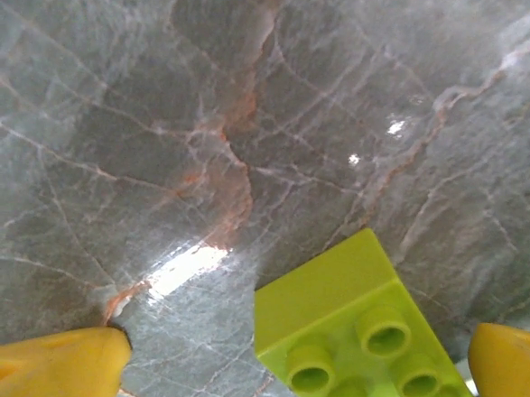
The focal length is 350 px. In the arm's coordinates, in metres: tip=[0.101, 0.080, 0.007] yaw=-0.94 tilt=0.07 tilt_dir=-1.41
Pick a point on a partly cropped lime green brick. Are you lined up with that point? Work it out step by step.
Partly cropped lime green brick: pixel (344, 336)
Where the gripper would land: (294, 339)
Offset right in the image ≈ 0.008 m
Offset up in the image ≈ 0.020 m
Image right, in the arm's axes = (cos(yaw), sin(yaw)) = (cos(-0.94), sin(-0.94)) = (0.590, -0.808)
Image up, in the arm's axes = (-sin(yaw), cos(yaw)) = (0.808, 0.590)
Move = offset right × image right + offset up × image up = 0.008 × (0.590, -0.808) + 0.020 × (0.808, 0.590) = (0.021, 0.005) m
Goal = tip + move = (0.101, 0.080) + (0.021, 0.005) = (0.122, 0.085) m
Distance to move = √(0.021² + 0.005²) = 0.022 m
Lined up (within 0.02 m)? 0.022 ≥ 0.02, so no
